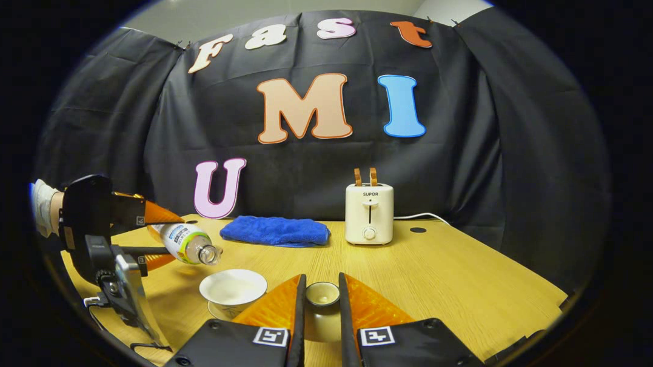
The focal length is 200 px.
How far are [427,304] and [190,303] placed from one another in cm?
36.1

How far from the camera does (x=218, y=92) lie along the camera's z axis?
2.602 feet

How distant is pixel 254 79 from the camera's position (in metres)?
0.763

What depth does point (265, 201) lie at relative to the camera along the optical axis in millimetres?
827

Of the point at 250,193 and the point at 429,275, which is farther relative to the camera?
the point at 250,193

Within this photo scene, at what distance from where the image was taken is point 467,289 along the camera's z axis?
0.207m

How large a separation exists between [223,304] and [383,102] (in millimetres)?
819

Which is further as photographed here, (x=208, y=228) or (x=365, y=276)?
(x=208, y=228)

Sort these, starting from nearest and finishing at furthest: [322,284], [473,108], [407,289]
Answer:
[322,284], [407,289], [473,108]

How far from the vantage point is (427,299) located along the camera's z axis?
0.213 meters

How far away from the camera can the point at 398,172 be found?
691 millimetres

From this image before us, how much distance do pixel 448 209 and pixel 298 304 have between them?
741mm

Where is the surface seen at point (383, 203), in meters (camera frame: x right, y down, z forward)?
(0.141, 0.056, 0.460)

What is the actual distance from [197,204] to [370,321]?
100.9 centimetres

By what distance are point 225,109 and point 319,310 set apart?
3.237 ft

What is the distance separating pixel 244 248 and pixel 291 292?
42.5 cm

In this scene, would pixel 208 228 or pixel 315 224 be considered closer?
pixel 315 224

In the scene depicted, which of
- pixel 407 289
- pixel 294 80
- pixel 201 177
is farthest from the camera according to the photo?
pixel 201 177

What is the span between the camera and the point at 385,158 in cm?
71.3

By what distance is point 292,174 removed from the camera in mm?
794

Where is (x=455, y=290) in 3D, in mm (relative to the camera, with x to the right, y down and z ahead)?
(214, 194, 216)

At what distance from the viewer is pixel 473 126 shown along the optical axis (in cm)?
56.0

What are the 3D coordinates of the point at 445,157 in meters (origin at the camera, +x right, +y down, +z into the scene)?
(0.446, -0.118, 0.625)
